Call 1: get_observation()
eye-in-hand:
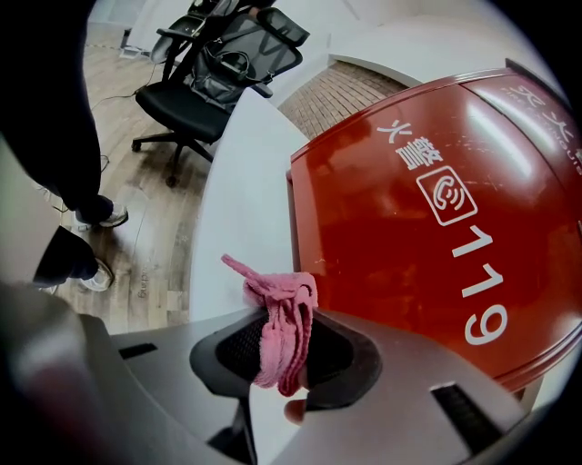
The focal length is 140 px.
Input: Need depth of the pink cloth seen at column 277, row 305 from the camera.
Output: It's about 0.085 m away.
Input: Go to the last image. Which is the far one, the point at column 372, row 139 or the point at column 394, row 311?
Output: The point at column 372, row 139, by depth.
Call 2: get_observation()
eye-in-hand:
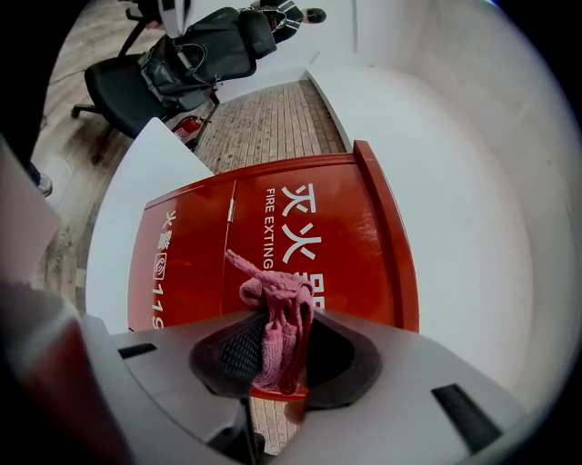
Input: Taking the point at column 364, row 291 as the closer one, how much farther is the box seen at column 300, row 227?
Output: Just about 0.037 m.
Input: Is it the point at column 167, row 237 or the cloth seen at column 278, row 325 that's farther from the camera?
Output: Farther: the point at column 167, row 237
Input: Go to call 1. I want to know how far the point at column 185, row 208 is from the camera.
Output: That's 0.745 m.
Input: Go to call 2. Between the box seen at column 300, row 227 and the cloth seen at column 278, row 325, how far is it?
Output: Somewhere around 0.105 m.
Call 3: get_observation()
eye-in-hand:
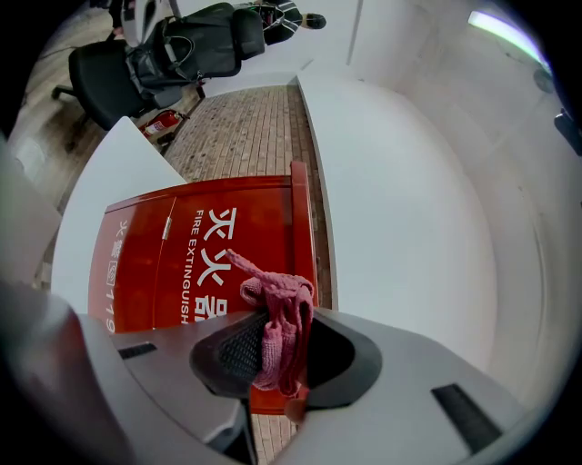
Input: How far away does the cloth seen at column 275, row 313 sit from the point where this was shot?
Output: Around 0.085 m.
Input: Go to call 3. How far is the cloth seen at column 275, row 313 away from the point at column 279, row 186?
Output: About 0.166 m, straight-line.
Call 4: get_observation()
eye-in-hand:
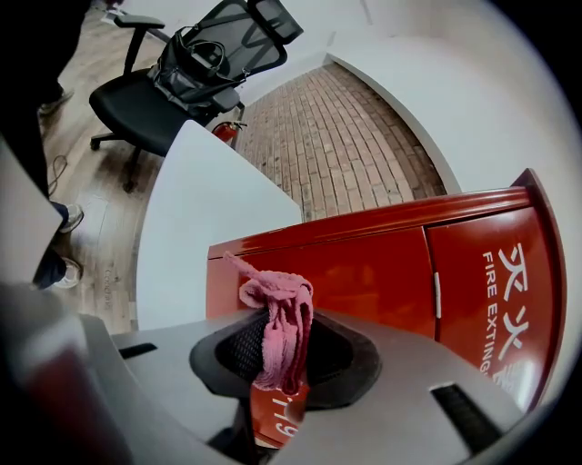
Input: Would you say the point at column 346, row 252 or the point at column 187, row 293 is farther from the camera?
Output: I'd go with the point at column 187, row 293.
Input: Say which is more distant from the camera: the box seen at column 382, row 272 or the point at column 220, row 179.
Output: The point at column 220, row 179 is the farther one.
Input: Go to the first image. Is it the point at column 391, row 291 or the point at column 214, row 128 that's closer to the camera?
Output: The point at column 391, row 291, I think.
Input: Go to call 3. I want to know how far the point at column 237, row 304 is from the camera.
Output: Estimated at 0.137 m.
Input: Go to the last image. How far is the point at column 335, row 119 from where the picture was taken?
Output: It's about 0.743 m away.
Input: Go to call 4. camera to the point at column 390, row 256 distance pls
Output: Maybe 0.100 m.
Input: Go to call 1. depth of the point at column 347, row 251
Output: Depth: 0.118 m.
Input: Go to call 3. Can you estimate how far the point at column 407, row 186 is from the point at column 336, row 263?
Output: I'd say 0.668 m.
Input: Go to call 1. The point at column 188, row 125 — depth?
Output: About 0.445 m from the camera.
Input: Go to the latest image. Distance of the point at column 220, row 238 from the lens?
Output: The point at column 220, row 238 sits about 0.273 m away.
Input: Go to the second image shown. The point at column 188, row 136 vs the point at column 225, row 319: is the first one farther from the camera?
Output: Yes
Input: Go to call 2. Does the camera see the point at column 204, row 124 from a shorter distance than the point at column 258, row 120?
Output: No
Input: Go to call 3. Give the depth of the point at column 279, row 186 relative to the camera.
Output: Maybe 0.192 m.
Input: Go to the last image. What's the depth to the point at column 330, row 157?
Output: Maybe 0.707 m.
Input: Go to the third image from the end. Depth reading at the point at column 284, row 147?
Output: I'd say 0.878 m.
